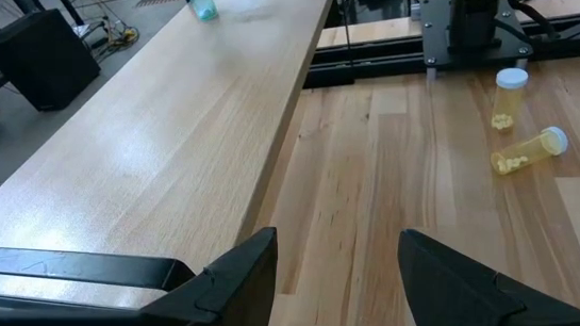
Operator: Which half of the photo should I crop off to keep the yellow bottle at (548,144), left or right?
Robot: left
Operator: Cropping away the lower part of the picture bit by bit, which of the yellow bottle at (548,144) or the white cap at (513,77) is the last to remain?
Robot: the white cap
